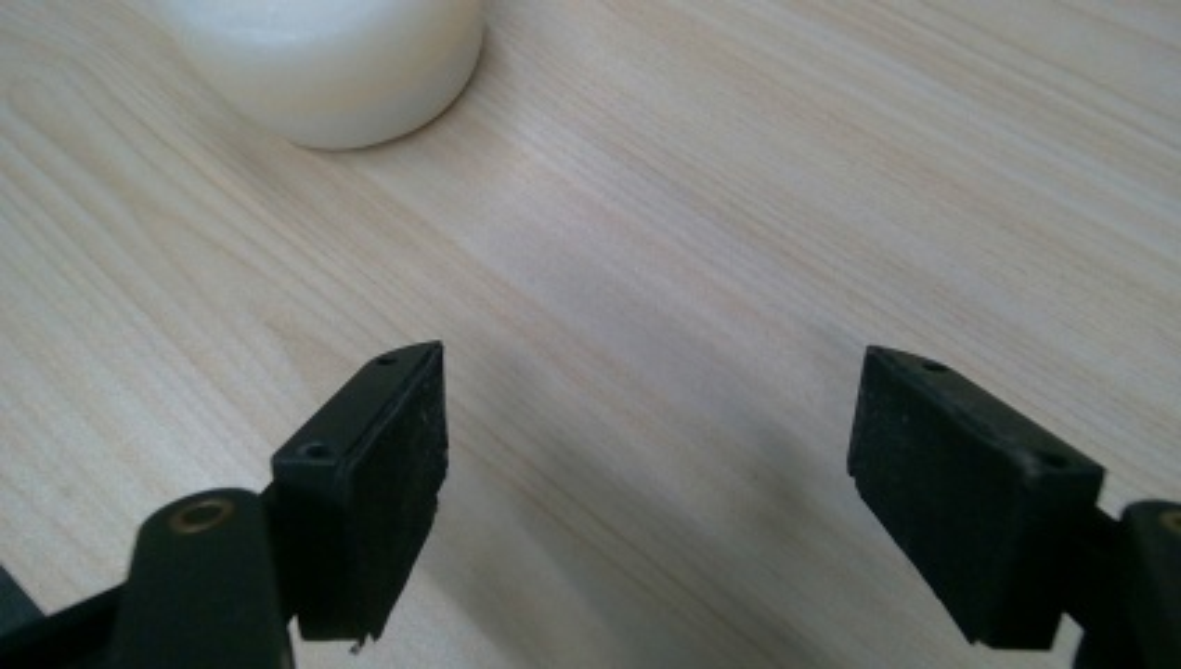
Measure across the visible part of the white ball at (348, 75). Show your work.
Physical size ≈ 5.4 cm
Endpoints: (201, 75), (472, 75)
Apparent size = 472 − 201 = 271 px
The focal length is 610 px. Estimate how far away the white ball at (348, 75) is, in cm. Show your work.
Distance = focal length × physical size / apparent size = 610 × 5.4 / 271 = 12.2 cm
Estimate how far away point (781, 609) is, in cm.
11.1
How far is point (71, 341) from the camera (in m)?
0.132
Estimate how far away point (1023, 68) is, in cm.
14.3
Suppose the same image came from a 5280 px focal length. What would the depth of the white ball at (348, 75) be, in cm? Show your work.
Distance = focal length × physical size / apparent size = 5280 × 5.4 / 271 = 105.2 cm
